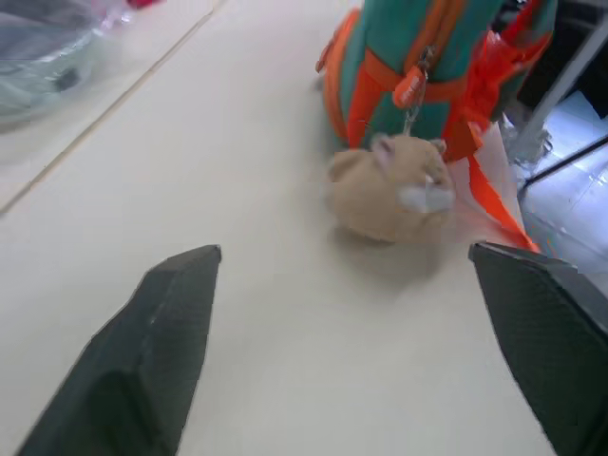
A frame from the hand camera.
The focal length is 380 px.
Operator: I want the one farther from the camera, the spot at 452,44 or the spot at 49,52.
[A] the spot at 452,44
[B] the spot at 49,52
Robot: B
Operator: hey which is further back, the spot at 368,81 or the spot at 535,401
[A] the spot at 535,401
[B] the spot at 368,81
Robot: B
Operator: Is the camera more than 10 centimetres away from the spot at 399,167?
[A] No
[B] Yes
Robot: B
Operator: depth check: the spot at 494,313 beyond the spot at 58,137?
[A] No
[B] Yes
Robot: A
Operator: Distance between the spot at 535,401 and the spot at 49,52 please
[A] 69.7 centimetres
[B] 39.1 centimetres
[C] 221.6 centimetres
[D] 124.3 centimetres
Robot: B
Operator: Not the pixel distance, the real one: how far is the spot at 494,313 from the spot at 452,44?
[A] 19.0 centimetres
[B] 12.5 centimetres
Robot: A
